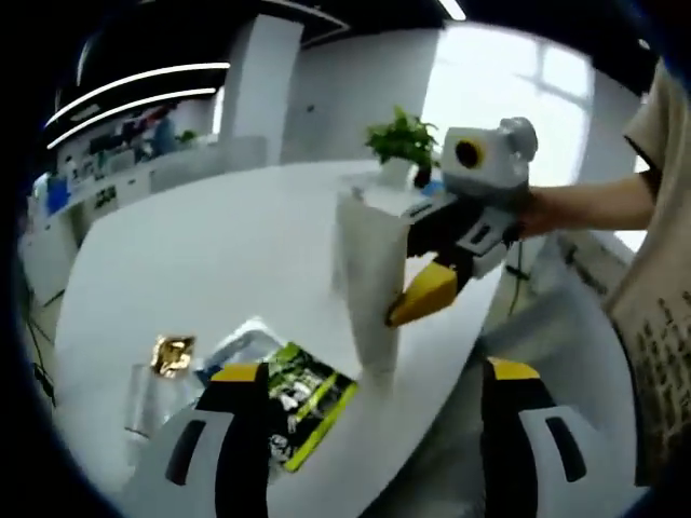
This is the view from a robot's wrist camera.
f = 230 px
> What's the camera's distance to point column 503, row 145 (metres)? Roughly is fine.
about 0.13 m
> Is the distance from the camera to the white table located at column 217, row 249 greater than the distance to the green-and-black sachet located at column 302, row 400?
yes
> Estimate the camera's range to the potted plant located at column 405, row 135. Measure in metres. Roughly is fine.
about 0.91 m
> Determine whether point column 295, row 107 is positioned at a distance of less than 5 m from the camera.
yes
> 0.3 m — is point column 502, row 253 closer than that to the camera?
yes
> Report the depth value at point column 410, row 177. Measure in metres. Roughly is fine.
about 1.09 m
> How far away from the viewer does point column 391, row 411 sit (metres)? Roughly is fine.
about 0.20 m
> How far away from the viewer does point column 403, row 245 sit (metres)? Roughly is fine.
about 0.11 m
